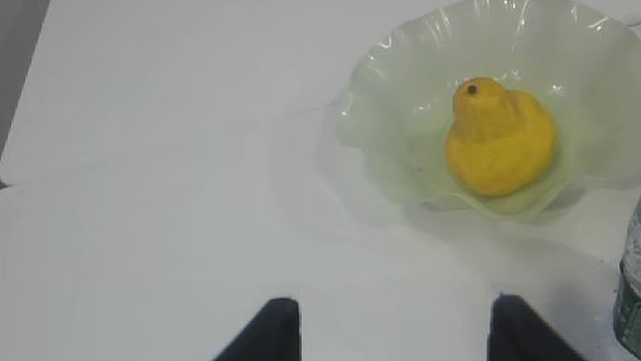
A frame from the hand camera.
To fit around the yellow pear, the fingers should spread 6.8 cm.
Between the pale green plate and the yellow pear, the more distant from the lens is the pale green plate.
